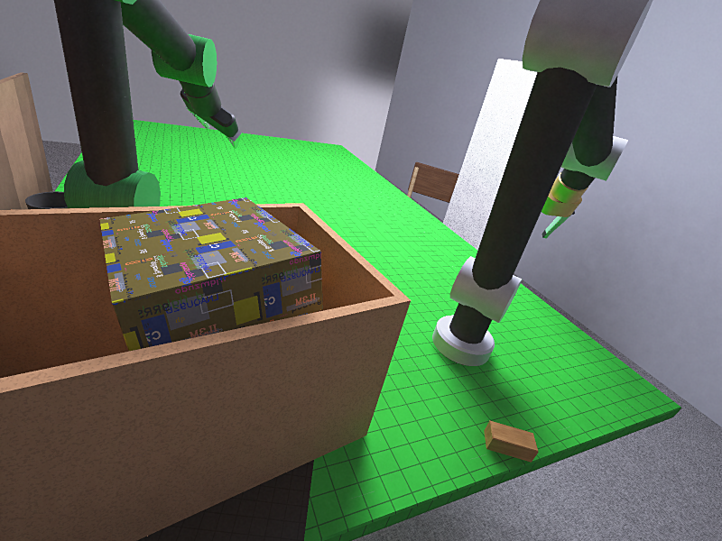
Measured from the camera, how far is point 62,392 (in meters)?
0.227

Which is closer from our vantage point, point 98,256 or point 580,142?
point 98,256

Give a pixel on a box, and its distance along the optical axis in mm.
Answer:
[206, 271], 296 mm

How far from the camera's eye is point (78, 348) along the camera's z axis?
0.472m

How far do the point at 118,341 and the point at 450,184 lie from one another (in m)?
2.237

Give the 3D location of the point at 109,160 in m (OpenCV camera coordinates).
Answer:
(-0.317, -0.140, 0.465)

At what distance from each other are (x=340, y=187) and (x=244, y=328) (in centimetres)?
115.3

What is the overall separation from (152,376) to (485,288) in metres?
0.482

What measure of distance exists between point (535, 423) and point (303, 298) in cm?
44.2

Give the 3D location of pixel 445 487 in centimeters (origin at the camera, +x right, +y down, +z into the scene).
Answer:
(10.2, 26.4, 44.7)

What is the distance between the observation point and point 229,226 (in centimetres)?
38.8

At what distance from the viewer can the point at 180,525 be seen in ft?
1.175

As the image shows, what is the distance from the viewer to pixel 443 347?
2.140 feet

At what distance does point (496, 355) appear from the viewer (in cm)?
69.2

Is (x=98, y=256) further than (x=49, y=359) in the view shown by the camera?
No

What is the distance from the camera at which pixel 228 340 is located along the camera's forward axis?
27.8cm

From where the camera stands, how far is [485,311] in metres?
0.601

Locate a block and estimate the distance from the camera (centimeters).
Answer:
(510, 441), 49.5 centimeters

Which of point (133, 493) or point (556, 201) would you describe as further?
point (556, 201)
